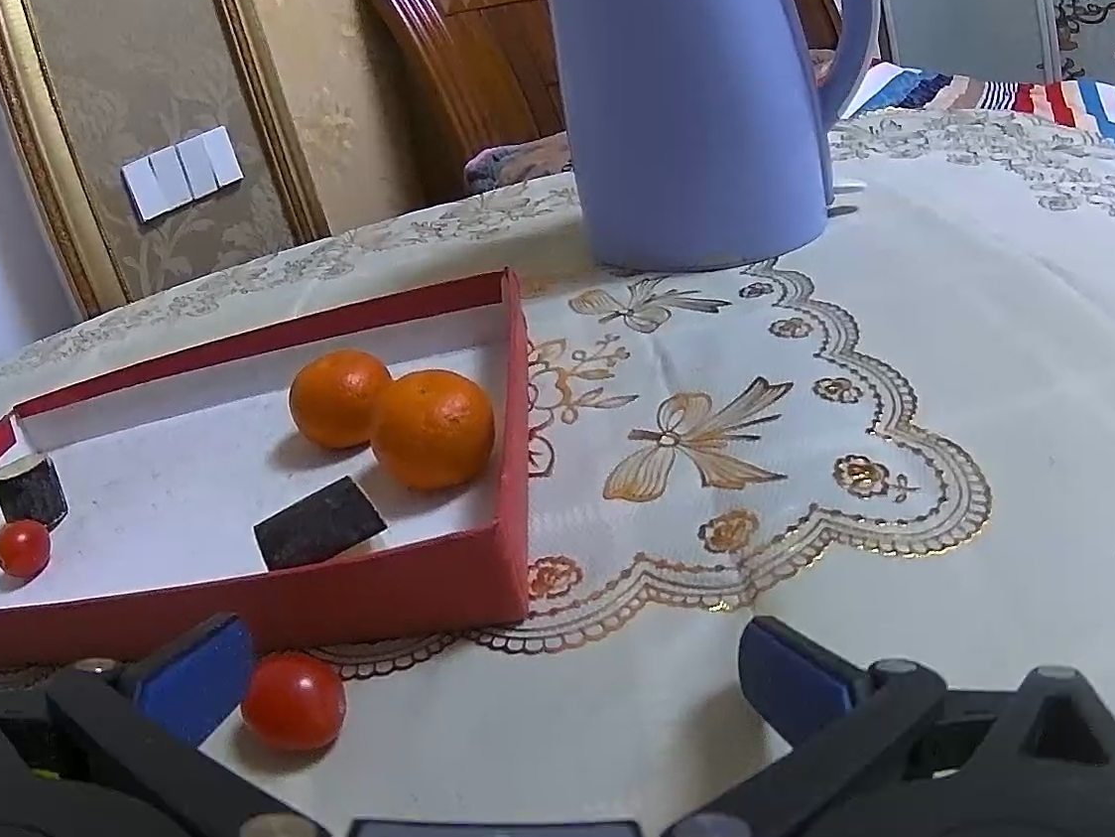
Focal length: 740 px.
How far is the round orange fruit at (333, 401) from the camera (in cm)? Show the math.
Real size ≈ 4.1 cm
Endpoints: (317, 445), (353, 349)
Apparent size = √((353 - 317)² + (445 - 349)²) = 103 px
Distance from the camera = focal length · real size / apparent size = 740 · 4.1 / 103 = 29.5 cm
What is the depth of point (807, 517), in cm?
19.5
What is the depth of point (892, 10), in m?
2.64
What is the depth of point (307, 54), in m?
1.08
